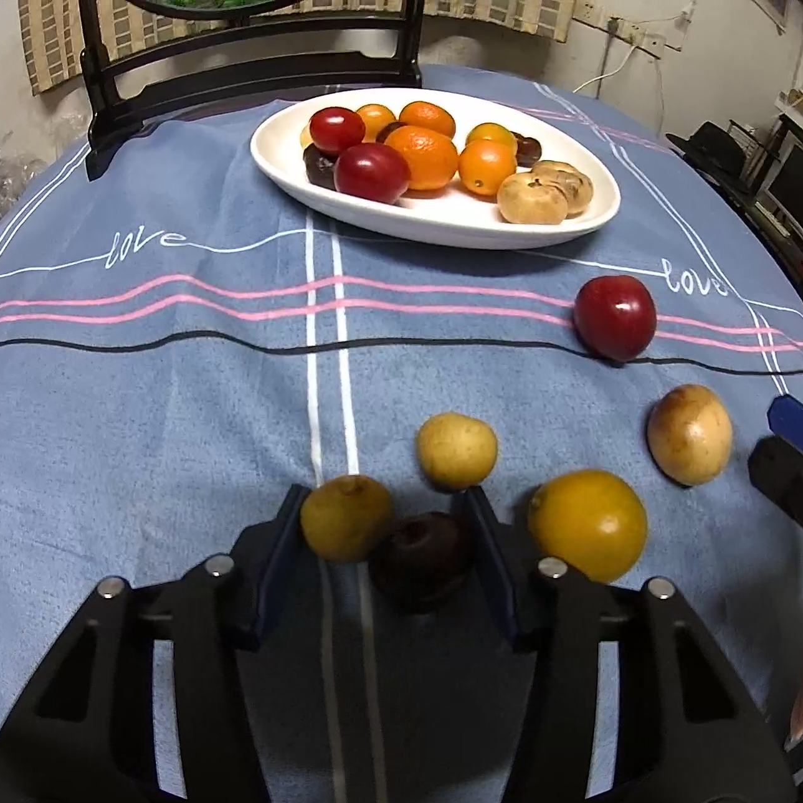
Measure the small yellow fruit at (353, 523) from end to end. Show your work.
Real span ≈ 2.3 cm
Opposite edges: (317, 488), (376, 545)
Apparent span = √((376 − 317)² + (545 − 488)²) = 82 px
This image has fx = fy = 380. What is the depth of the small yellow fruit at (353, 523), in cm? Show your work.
Distance = focal length × real span / apparent span = 380 × 2.3 / 82 = 10.7 cm
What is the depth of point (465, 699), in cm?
9.2
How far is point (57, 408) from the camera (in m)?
0.129
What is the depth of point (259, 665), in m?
0.094
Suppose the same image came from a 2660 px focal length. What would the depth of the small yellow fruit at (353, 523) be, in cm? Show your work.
Distance = focal length × real span / apparent span = 2660 × 2.3 / 82 = 74.6 cm
